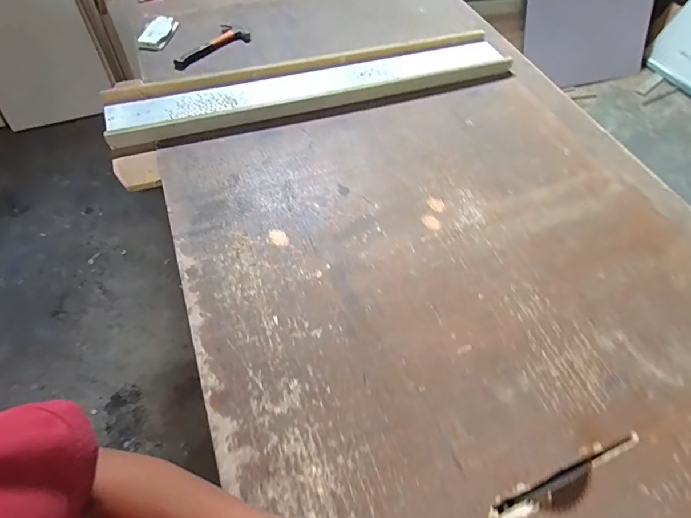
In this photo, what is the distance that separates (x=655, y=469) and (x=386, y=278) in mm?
559

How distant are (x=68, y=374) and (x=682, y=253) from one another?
1.900 meters

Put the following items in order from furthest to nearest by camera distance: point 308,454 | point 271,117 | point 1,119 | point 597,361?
point 1,119, point 271,117, point 597,361, point 308,454

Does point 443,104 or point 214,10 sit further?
point 214,10

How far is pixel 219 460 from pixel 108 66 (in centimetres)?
225.0

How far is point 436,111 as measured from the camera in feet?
3.504

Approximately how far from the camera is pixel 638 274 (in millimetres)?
823

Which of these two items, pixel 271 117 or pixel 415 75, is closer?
pixel 271 117

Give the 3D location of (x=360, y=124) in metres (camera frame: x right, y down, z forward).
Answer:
(0.041, -0.368, 1.022)

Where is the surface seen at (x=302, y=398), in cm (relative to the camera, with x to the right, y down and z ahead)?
(-7.4, 24.3, 64.7)

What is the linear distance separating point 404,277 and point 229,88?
28.14 inches

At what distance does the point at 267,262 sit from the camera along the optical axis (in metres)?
0.784

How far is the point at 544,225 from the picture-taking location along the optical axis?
86.0 cm

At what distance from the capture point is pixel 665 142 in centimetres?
217.7

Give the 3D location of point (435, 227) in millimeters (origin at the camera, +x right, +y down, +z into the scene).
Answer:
(206, -71, 858)

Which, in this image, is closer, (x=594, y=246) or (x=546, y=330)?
(x=546, y=330)

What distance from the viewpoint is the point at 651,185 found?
0.945 m

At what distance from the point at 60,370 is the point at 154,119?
3.381ft

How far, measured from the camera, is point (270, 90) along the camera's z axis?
1031 millimetres

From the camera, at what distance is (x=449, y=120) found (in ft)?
3.435

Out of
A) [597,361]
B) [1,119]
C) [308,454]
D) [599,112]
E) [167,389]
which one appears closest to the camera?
[308,454]

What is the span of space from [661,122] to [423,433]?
8.318ft

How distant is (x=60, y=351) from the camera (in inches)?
54.70
